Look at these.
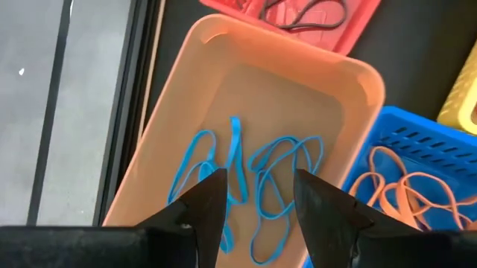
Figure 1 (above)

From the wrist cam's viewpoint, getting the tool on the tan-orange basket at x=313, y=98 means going up.
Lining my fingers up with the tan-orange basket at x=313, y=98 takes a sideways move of 49 millimeters to the right.
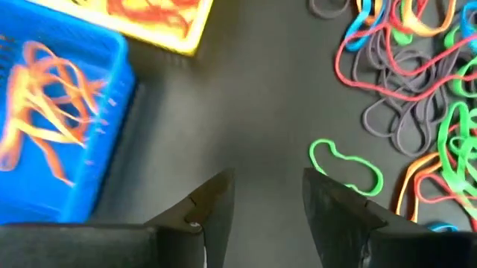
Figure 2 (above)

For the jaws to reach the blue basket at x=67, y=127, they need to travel 136 millimeters to the left, 2 millimeters up and 69 millimeters forward.
